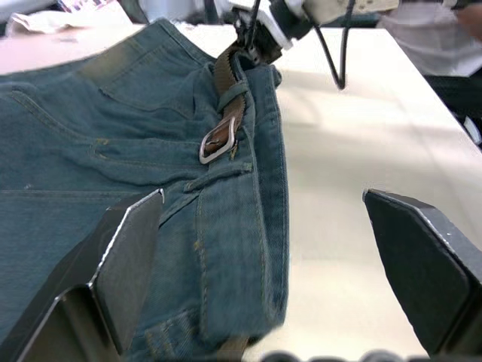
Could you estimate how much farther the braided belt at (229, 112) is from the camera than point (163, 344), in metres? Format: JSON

{"estimate_m": 0.14}

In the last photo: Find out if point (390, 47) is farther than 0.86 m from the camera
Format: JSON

{"estimate": false}

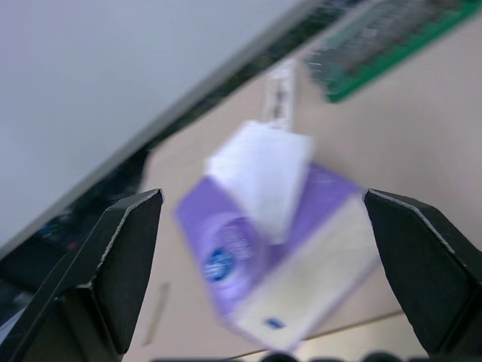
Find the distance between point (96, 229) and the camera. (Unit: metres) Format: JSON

{"estimate_m": 0.07}

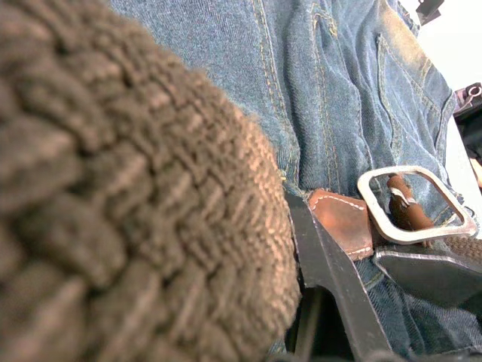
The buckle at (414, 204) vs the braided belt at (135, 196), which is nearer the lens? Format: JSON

{"estimate": "braided belt"}

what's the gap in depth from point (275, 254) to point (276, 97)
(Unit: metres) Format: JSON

{"estimate_m": 0.08}

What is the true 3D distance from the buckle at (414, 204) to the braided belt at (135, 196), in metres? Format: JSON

{"estimate_m": 0.14}

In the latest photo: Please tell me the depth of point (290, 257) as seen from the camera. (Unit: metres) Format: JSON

{"estimate_m": 0.06}

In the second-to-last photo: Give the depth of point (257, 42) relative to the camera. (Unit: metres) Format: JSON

{"estimate_m": 0.51}

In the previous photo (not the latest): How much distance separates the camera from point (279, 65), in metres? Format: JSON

{"estimate_m": 0.39}

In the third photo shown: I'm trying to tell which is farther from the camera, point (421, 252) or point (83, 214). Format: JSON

{"estimate": "point (421, 252)"}

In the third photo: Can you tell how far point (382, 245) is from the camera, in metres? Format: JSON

{"estimate_m": 0.13}

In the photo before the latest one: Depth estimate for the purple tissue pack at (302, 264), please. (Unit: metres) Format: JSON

{"estimate_m": 0.15}

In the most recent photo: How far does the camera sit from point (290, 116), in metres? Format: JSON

{"estimate_m": 0.14}

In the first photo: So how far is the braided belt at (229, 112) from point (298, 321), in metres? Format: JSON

{"estimate_m": 0.21}

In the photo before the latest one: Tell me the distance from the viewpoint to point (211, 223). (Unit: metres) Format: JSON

{"estimate_m": 0.19}

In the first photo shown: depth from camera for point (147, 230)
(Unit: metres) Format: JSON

{"estimate_m": 0.09}

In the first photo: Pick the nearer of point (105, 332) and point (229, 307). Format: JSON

{"estimate": "point (105, 332)"}

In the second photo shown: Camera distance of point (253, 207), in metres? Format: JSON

{"estimate_m": 0.17}

